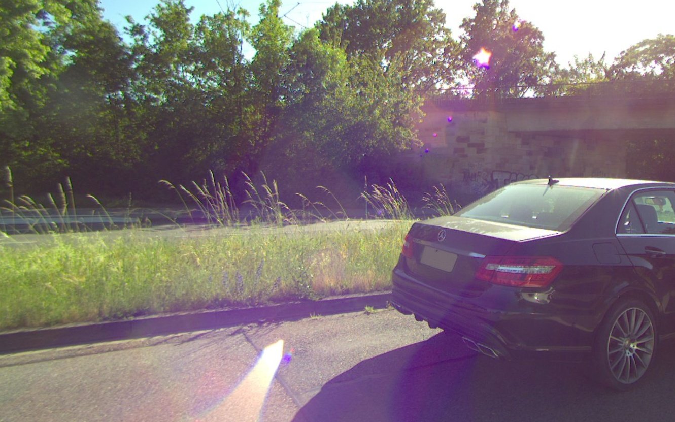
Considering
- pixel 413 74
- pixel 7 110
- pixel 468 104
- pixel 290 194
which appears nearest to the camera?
pixel 7 110

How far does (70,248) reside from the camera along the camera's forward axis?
6.56 metres

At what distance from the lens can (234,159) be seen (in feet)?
86.2

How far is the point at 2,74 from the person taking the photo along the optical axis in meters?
18.9

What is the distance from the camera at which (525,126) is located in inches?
1164

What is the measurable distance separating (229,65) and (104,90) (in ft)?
23.3

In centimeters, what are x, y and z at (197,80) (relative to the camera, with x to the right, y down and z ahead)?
(-689, -626, 2576)

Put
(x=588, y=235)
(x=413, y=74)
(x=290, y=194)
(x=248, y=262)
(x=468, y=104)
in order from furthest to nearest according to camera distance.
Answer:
(x=413, y=74)
(x=468, y=104)
(x=290, y=194)
(x=248, y=262)
(x=588, y=235)

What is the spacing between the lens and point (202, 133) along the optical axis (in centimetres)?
2392

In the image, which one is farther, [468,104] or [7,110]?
[468,104]

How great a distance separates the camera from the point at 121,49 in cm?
2594

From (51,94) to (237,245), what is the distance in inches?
912

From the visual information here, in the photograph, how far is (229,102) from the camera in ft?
86.7

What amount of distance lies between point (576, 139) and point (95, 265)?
106 feet

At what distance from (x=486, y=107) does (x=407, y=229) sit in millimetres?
27794

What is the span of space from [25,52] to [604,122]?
28.0 meters

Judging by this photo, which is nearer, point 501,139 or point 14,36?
point 14,36

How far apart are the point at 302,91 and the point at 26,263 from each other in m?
21.2

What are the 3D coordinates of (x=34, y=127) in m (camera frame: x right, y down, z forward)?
(-13.44, -3.64, 24.17)

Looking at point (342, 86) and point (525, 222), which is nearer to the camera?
point (525, 222)

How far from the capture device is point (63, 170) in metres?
28.4

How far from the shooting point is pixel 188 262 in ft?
21.1

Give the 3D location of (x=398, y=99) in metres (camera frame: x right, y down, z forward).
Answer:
(3.14, -5.49, 25.25)
